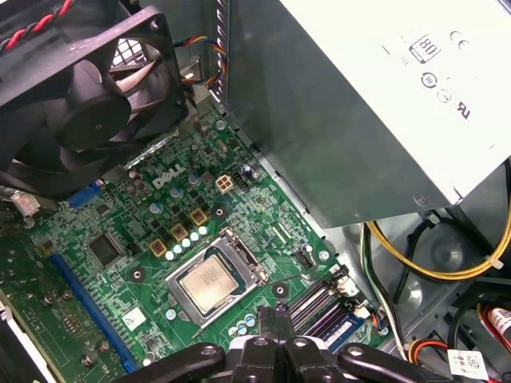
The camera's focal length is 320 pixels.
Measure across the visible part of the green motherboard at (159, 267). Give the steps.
True size ≈ 18.0 cm
Opposite edges: (36, 344), (282, 191)
Apparent size = sqrt((282 - 36)^2 + (344 - 191)^2) = 290 px
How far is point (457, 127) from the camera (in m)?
0.117
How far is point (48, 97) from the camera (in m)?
0.121
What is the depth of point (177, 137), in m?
0.250
